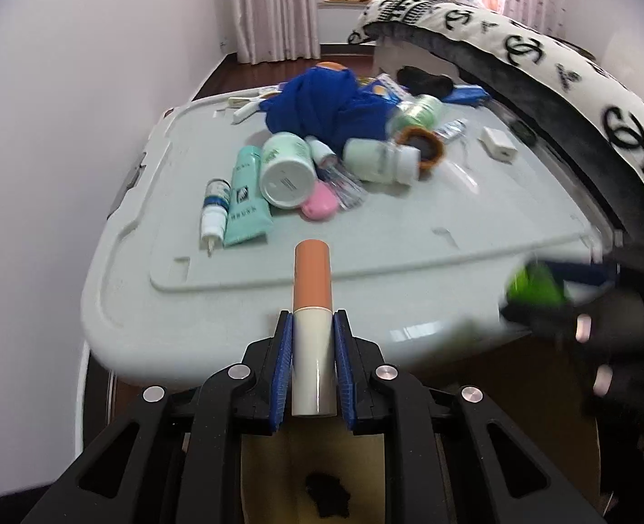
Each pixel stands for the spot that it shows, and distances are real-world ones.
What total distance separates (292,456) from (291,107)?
510mm

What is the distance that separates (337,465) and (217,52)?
2.063 m

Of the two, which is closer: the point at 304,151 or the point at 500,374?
the point at 304,151

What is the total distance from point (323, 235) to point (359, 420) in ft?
0.566

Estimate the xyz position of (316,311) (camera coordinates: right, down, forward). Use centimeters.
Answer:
(-0.2, 2.1, 11.7)

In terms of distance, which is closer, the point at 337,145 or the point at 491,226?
the point at 491,226

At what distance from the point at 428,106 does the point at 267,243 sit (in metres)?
0.265

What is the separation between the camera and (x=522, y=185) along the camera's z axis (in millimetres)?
277

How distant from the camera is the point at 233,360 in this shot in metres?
0.164

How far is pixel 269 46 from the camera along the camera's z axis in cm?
146.6

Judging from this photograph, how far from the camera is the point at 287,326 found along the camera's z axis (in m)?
0.109

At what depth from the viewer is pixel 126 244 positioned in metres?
0.224

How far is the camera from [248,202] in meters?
0.222

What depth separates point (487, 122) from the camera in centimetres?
36.8

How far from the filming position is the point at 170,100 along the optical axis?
32.69 inches

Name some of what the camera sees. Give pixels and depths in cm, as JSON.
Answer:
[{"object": "crumpled blue cloth", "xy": [330, 103], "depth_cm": 23.6}, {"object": "slim cylindrical tube", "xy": [312, 321], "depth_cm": 11.4}, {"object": "mint squeeze tube", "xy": [247, 203], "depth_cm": 22.2}, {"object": "pink oval case", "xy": [319, 200], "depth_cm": 23.5}, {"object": "cardboard box", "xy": [312, 471], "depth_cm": 38.0}, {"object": "white jar", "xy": [287, 171], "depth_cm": 21.1}]

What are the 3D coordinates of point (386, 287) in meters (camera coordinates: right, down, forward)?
(0.047, 0.019, 0.201)
